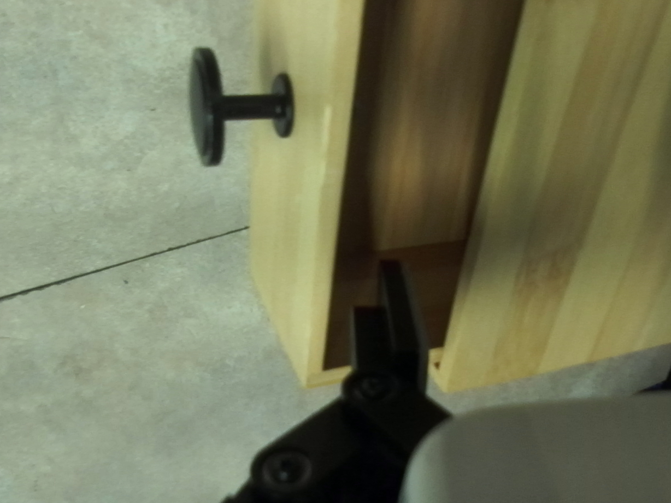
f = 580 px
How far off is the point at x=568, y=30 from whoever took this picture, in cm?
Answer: ~14 centimeters
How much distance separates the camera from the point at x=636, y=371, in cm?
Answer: ~56 centimeters
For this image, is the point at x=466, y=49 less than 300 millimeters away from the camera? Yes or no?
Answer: Yes
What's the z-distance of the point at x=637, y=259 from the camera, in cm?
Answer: ~19 centimeters
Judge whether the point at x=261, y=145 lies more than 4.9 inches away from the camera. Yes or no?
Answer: Yes
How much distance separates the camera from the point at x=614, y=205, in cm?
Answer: ~17 centimeters
